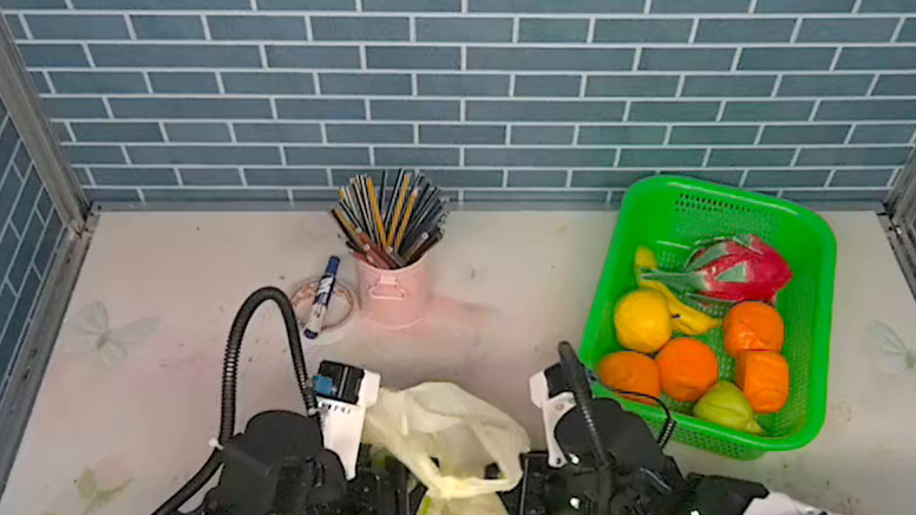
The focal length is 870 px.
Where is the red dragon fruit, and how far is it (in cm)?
(731, 268), 106.5 cm
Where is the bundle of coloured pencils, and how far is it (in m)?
(392, 220), 1.056 m
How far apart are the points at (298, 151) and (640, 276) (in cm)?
49.6
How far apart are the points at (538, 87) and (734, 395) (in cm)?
45.2
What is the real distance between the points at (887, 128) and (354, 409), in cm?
86.2
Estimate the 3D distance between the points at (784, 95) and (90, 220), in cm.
96.7
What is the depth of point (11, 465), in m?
0.98
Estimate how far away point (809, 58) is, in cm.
108.5
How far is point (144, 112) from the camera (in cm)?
115.0
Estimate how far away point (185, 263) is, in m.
1.17
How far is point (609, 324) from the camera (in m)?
1.05
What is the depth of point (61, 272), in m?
1.21
